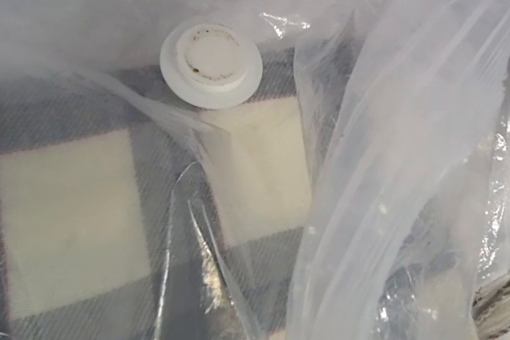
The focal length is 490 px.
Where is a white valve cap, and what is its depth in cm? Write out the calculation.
Position in the image: (211, 60)
Opposite edges: (160, 65), (261, 65)
Size in the image = 261 − 160 = 101 px
Physical size ≈ 6.8 cm
Depth = focal length × physical size / size in the image = 490 × 6.8 / 101 = 33.0 cm
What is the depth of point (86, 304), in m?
0.283
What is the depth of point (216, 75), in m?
0.329
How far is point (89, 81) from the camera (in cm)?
32.5
